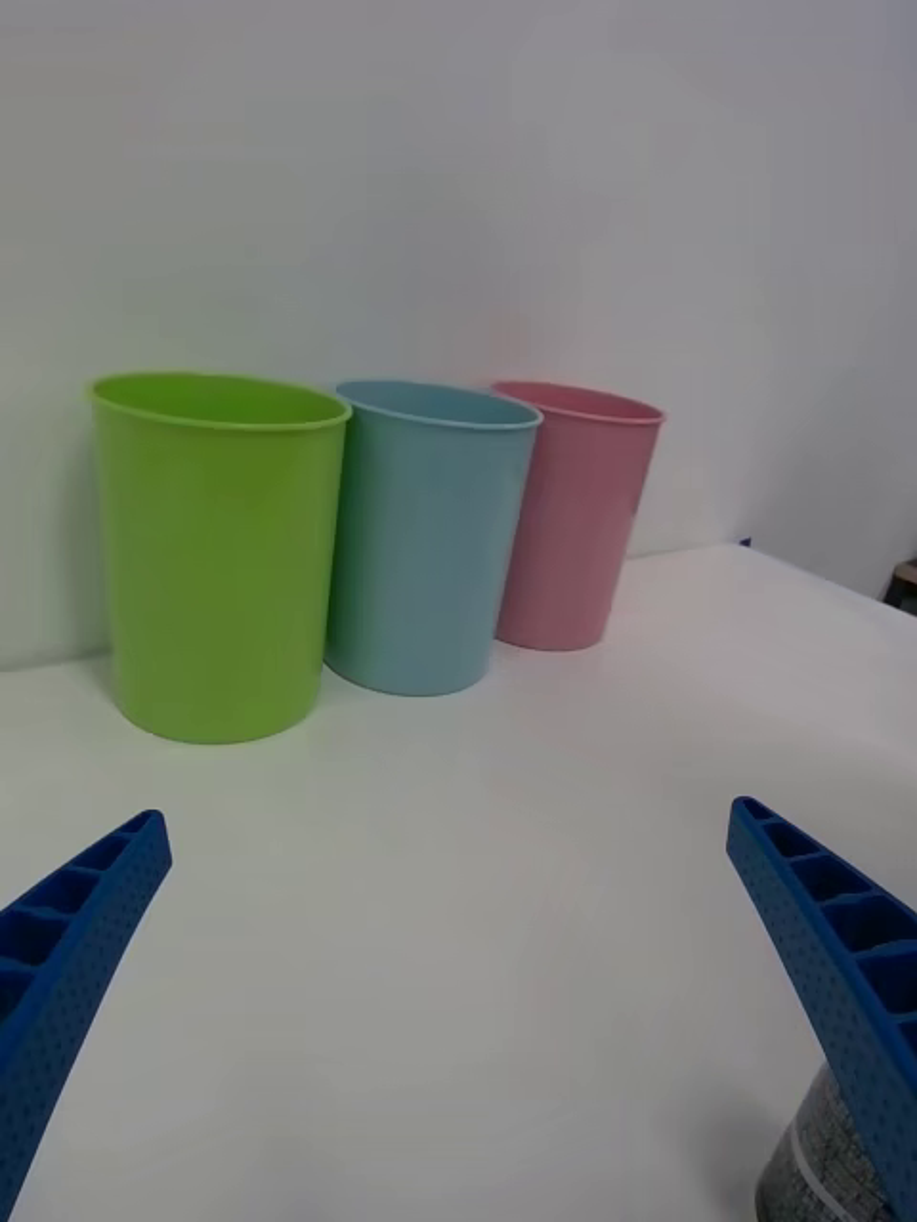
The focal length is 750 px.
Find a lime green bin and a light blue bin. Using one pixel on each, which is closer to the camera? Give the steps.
Lime green bin: at (218, 531), depth: about 45.2 cm
Light blue bin: at (428, 516), depth: about 54.4 cm
Depths: 45.2 < 54.4
Answer: lime green bin
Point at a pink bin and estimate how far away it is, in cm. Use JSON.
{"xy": [587, 472], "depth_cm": 63.9}
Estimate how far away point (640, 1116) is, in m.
0.324
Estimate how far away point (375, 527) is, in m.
0.556
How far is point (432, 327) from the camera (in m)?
0.656
